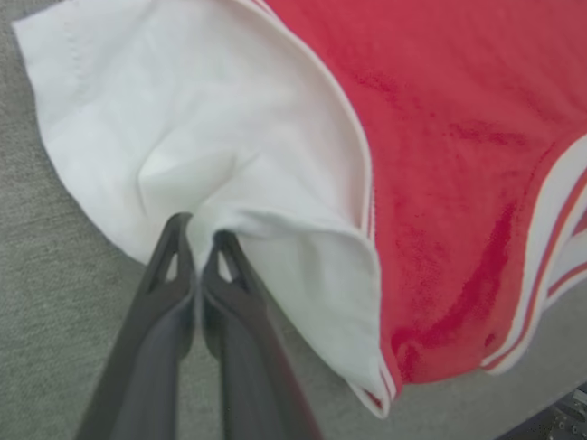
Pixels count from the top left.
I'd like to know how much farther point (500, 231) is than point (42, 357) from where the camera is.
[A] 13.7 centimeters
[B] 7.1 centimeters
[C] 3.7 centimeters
[B]
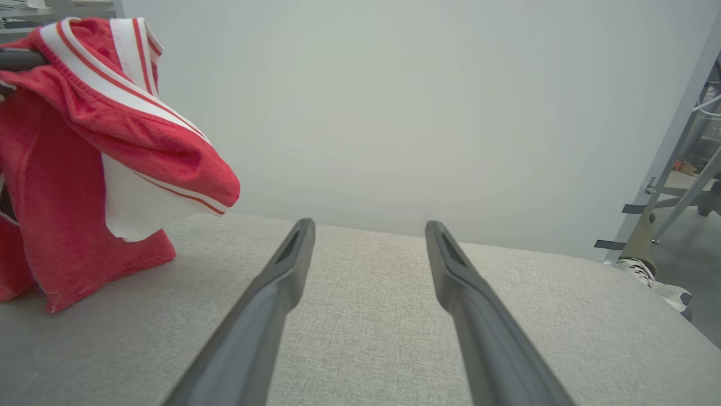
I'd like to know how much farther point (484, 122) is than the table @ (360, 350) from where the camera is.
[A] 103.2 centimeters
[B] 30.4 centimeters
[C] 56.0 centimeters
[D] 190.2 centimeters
[B]
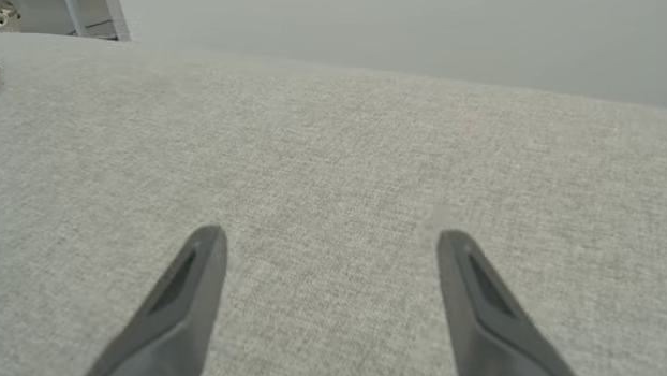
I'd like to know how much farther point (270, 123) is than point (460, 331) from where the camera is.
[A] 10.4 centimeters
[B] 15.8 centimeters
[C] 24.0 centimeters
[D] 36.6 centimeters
[B]
